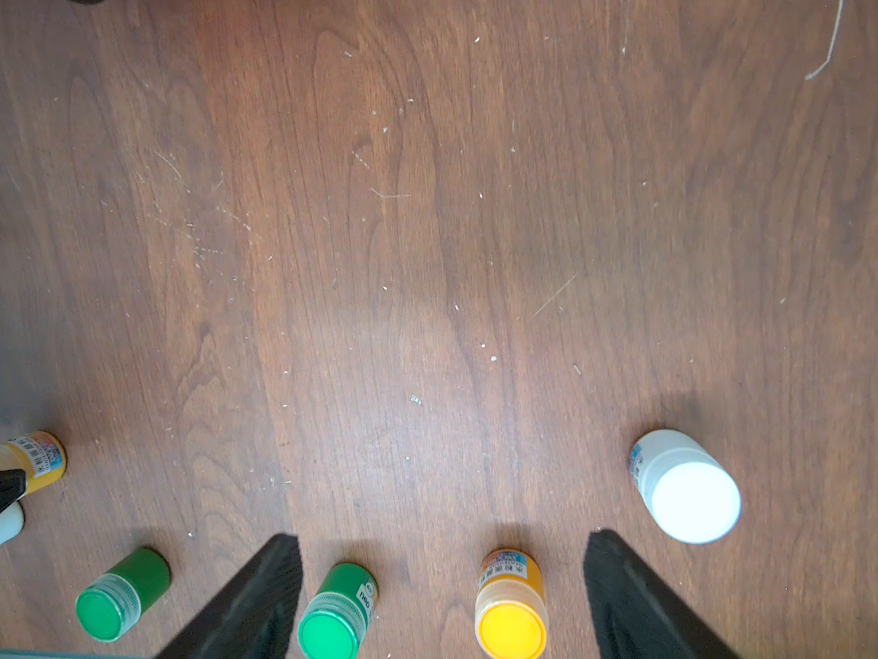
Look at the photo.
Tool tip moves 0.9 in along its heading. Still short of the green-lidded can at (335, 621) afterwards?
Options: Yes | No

Yes

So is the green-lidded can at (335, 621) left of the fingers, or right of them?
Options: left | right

left

